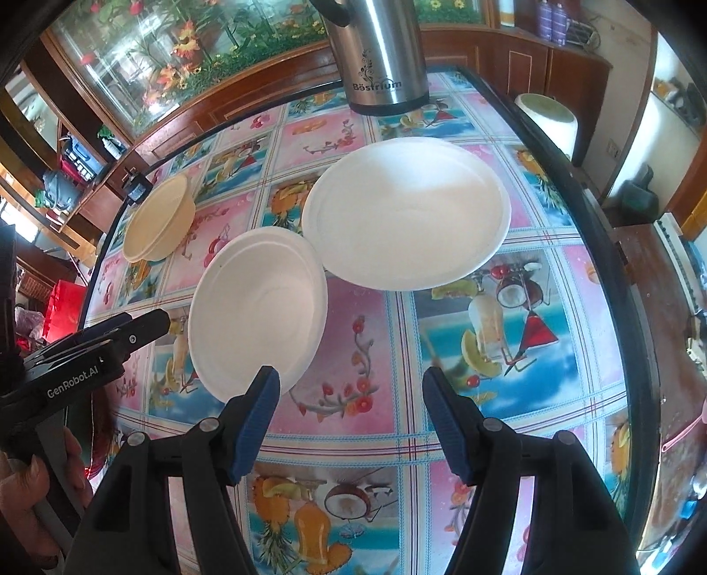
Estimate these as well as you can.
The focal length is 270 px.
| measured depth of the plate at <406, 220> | 228 mm |
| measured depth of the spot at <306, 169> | 293 mm |
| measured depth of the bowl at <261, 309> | 218 mm |
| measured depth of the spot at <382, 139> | 286 mm |
